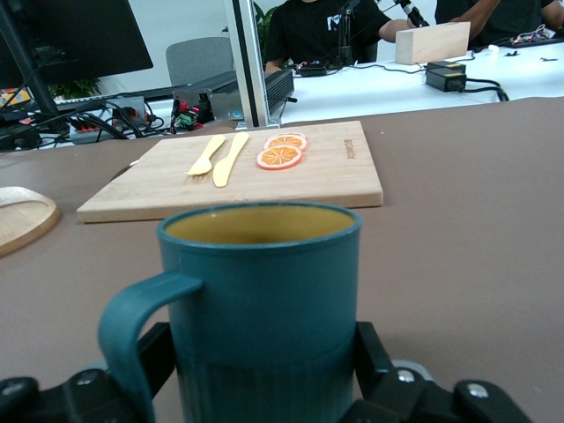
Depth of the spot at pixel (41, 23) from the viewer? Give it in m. Around 0.773 metres.
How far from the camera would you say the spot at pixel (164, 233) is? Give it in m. Roughly 0.119 metres from the viewpoint.
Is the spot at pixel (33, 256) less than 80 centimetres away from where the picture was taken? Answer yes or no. yes
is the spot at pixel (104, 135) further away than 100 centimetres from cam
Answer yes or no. no
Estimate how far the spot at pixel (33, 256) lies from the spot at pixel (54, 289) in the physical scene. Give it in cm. roughly 7.9 centimetres
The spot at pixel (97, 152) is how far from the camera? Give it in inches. Close to 24.7 inches.
